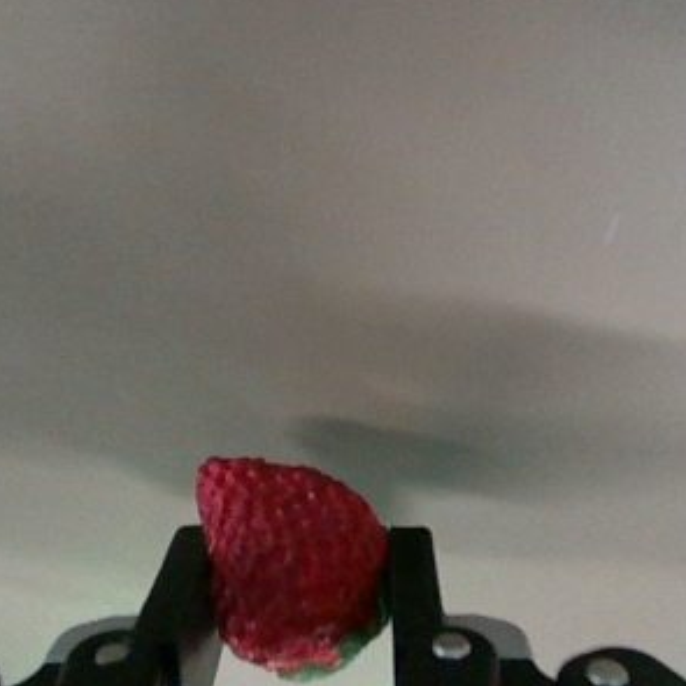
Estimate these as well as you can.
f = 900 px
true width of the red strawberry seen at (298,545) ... 3 cm
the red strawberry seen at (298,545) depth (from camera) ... 14 cm
